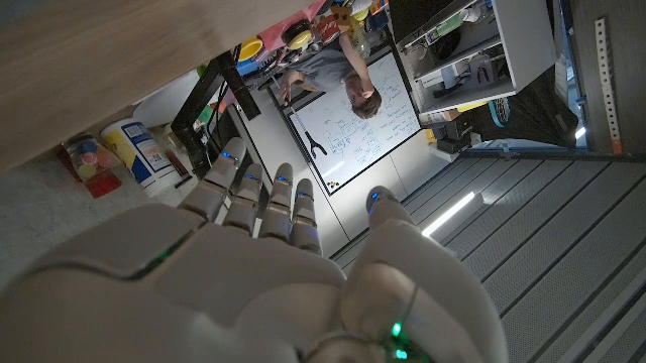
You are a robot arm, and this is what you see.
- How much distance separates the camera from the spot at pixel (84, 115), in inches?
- Looks like 13.8in.
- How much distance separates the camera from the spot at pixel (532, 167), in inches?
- It's about 78.7in away.
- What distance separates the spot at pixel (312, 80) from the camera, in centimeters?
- Somewhere near 157.6cm.
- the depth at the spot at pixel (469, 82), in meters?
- 1.980m, roughly.
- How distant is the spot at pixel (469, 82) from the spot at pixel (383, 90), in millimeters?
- My estimate is 745mm.
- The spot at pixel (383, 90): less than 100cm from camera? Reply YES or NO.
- NO
